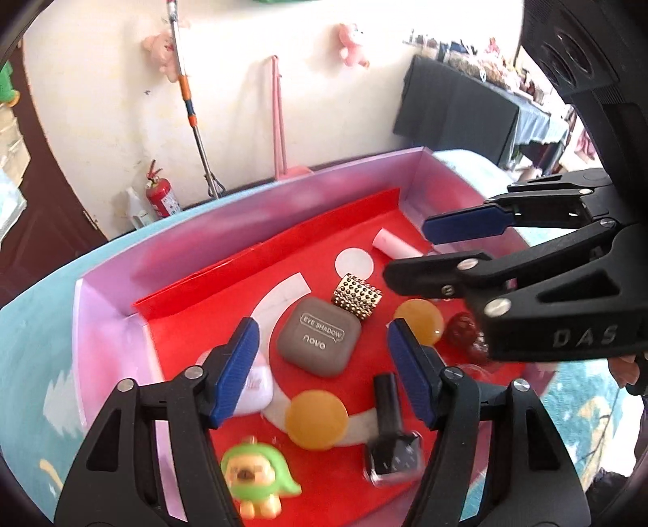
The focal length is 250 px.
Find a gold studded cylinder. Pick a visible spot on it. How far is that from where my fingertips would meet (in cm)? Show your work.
Where the fingertips would meet: pixel (321, 324), depth ≈ 13.1 cm
Gold studded cylinder: pixel (354, 295), depth ≈ 17.0 cm
Forward = object depth - fingertip depth = 17.0 - 13.1 = 3.9 cm
Right of the fingertips ≈ 2.3 cm
Down from the fingertips ≈ -1.0 cm
Straight-line distance = sqrt(forward^2 + right^2 + down^2) = sqrt(3.9^2 + 2.3^2 + (-1.0)^2) = 4.6 cm
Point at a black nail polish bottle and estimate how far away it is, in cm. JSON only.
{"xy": [392, 456], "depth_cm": 10.6}
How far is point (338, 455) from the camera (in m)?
0.124
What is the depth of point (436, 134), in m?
1.096
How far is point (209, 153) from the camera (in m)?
1.002
